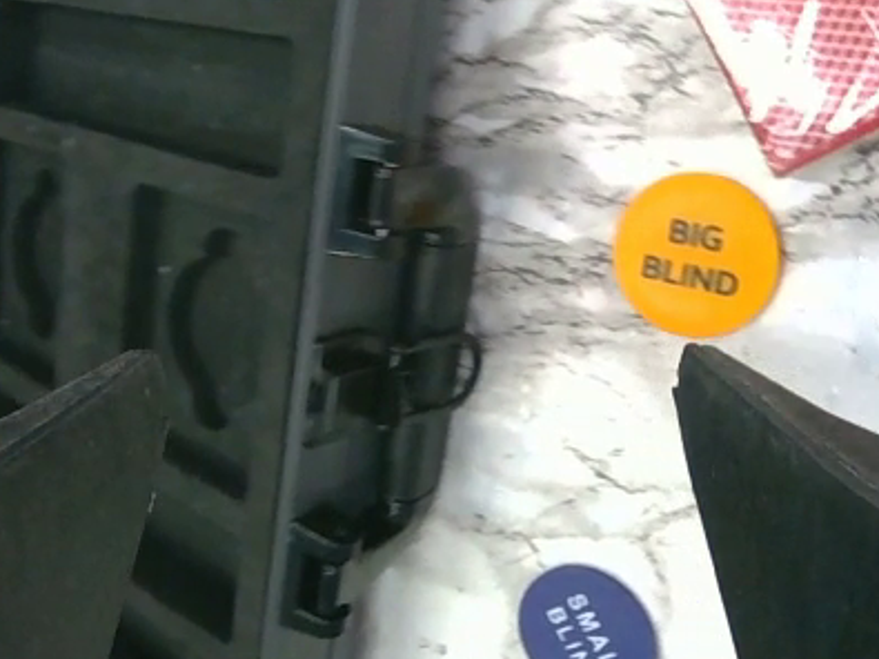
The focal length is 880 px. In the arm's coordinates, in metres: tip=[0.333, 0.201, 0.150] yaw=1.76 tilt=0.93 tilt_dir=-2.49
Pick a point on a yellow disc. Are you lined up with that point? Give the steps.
Yellow disc: pixel (697, 237)
Where the gripper would land if it went straight down: (665, 288)
Offset right in the image: about 0.009 m
Offset up in the image: about 0.017 m
Image right, in the arm's axes = (cos(yaw), sin(yaw)) = (cos(1.76), sin(1.76)) = (-0.188, 0.982)
Image up, in the arm's axes = (-sin(yaw), cos(yaw)) = (-0.982, -0.188)
Move = offset right * image right + offset up * image up = 0.009 * (-0.188, 0.982) + 0.017 * (-0.982, -0.188) = (-0.018, 0.006) m
Goal = tip + move = (0.333, 0.201) + (-0.018, 0.006) = (0.315, 0.207) m
Length of the move = sqrt((-0.018)^2 + 0.006^2) = 0.019 m
Lined up (within 0.02 m)? 0.019 < 0.02, so yes
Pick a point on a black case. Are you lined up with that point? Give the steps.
Black case: pixel (188, 174)
Where the gripper would land if it went straight down: (665, 288)
Offset right in the image: about -0.134 m
Offset up in the image: about 0.037 m
Image right, in the arm's axes = (cos(yaw), sin(yaw)) = (cos(1.76), sin(1.76)) = (-0.188, 0.982)
Image up, in the arm's axes = (-sin(yaw), cos(yaw)) = (-0.982, -0.188)
Move = offset right * image right + offset up * image up = -0.134 * (-0.188, 0.982) + 0.037 * (-0.982, -0.188) = (-0.011, -0.139) m
Goal = tip + move = (0.333, 0.201) + (-0.011, -0.139) = (0.322, 0.062) m
Length of the move = sqrt((-0.011)^2 + (-0.139)^2) = 0.139 m
Lined up (within 0.02 m)? 0.139 >= 0.02, so no
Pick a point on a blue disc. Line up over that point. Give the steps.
Blue disc: pixel (588, 635)
Where the gripper would land if it went straight down: (665, 288)
Offset right in the image: about -0.027 m
Offset up in the image: about -0.117 m
Image right, in the arm's axes = (cos(yaw), sin(yaw)) = (cos(1.76), sin(1.76)) = (-0.188, 0.982)
Image up, in the arm's axes = (-sin(yaw), cos(yaw)) = (-0.982, -0.188)
Move = offset right * image right + offset up * image up = -0.027 * (-0.188, 0.982) + (-0.117) * (-0.982, -0.188) = (0.120, -0.005) m
Goal = tip + move = (0.333, 0.201) + (0.120, -0.005) = (0.453, 0.196) m
Length of the move = sqrt(0.120^2 + (-0.005)^2) = 0.120 m
Already lined up (within 0.02 m)? 0.120 >= 0.02, so no
